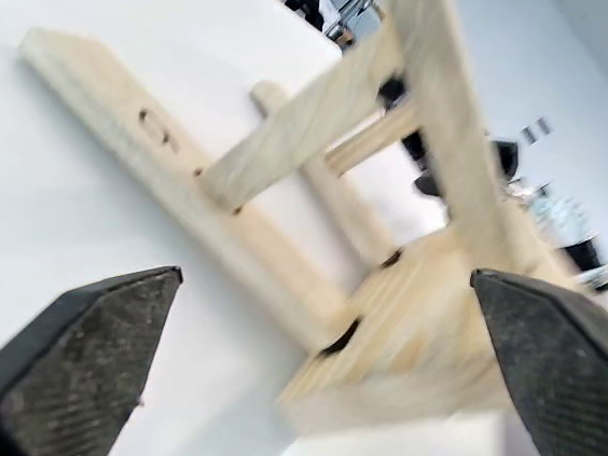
> How far is it from the spot at (557, 403) over to the spot at (88, 315)? I need it in cm.
9.2 centimetres.
> From the camera, how far is the spot at (530, 342)? I need it in cm.
7.0 centimetres.
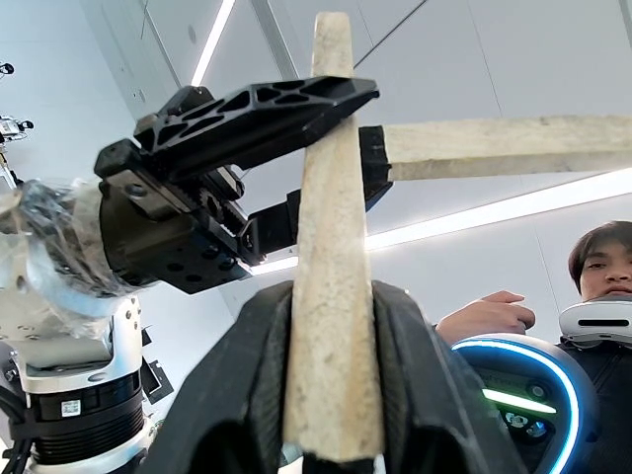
> How far is it from the spot at (325, 220) over to the spot at (154, 141)? I need it in cm.
7.1 centimetres.
> From the camera, how far is the spot at (320, 264)? I need it in cm.
8.1 centimetres.
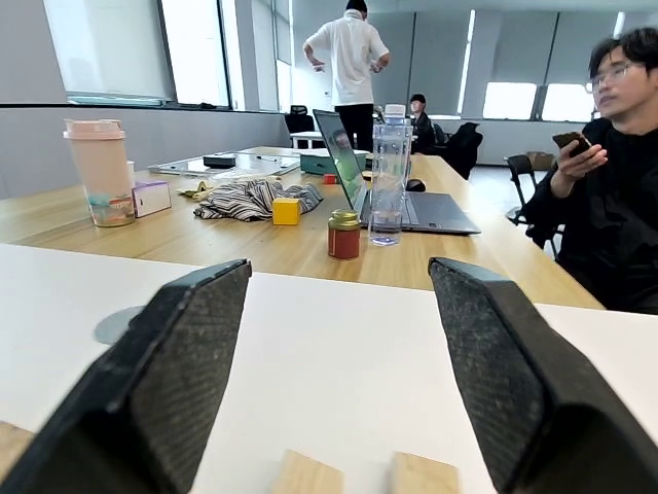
> How far is it from the spot at (546, 343) over to the spot at (287, 256)? I need it in cm.
45.3 centimetres.
> From the camera, how far is the spot at (194, 289)? I need it in cm.
6.9 centimetres.
